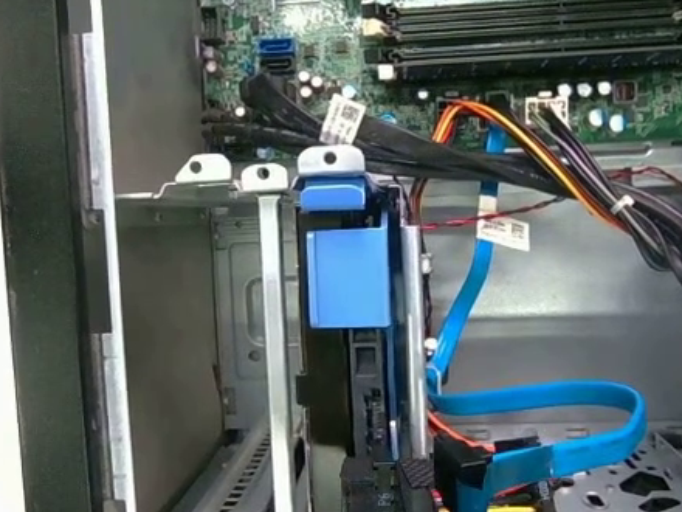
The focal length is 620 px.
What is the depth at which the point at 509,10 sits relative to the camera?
11.16 inches

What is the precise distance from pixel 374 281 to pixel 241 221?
17.1cm

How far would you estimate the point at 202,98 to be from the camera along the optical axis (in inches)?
11.71

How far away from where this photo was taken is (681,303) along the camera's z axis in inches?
12.08

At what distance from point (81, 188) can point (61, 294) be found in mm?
27

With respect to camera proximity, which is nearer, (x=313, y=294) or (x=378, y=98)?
(x=313, y=294)

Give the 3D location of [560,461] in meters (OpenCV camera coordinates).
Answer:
(0.061, 0.057, 0.170)

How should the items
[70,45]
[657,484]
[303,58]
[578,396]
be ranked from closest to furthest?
[70,45] → [578,396] → [657,484] → [303,58]

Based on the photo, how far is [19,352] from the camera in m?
0.155

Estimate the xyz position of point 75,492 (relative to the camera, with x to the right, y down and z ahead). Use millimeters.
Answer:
(-68, 60, 157)

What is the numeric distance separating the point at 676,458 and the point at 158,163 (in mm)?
265

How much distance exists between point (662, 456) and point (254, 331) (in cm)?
21.0

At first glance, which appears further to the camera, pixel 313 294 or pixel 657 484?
pixel 657 484

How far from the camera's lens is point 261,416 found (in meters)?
0.326

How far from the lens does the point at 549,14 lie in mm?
281

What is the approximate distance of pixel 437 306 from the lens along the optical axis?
318 mm

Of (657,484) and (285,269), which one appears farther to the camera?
(657,484)

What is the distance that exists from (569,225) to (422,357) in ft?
0.555

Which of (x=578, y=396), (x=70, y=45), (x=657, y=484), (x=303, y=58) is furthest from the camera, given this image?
(x=303, y=58)

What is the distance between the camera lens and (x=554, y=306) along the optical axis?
31.4 cm

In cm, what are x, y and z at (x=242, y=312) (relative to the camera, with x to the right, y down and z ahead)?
(-5.2, 3.0, 32.4)

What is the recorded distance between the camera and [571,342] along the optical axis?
0.314 m

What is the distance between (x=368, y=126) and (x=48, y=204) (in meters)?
0.120
